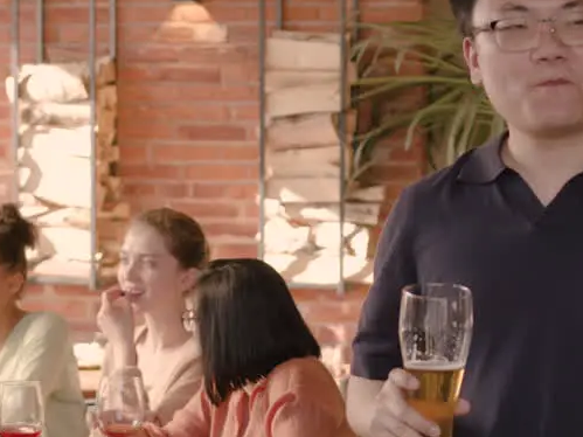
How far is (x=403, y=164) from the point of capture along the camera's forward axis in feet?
19.6

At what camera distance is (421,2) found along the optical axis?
6.01 metres

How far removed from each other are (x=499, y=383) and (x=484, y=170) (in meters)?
0.25

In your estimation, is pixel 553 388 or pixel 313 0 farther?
pixel 313 0

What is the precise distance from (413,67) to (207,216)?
0.84 metres

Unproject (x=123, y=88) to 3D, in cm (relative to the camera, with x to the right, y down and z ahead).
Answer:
(-56, -44, 611)

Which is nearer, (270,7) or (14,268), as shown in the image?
(14,268)

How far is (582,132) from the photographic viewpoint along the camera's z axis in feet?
6.40

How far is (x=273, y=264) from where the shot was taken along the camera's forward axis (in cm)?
596

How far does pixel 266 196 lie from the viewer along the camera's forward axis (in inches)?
235

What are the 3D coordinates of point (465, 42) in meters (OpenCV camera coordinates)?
(0.19, -0.20, 2.05)

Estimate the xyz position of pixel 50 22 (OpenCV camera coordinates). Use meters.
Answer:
(-0.81, -0.66, 6.15)

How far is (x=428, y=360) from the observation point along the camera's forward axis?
6.13 ft

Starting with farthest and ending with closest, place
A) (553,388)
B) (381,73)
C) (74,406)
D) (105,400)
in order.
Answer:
(381,73), (74,406), (105,400), (553,388)

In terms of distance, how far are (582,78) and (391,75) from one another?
4079 millimetres

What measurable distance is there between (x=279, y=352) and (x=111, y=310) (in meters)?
0.96

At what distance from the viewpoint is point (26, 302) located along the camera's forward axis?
20.1 ft

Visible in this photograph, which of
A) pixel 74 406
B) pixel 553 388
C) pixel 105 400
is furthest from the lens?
pixel 74 406

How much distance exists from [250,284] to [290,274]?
2.72 metres

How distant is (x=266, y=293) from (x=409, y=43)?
9.06ft

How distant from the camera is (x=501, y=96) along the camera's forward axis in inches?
75.9

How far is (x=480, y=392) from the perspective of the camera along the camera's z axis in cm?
191

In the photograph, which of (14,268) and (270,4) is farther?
(270,4)
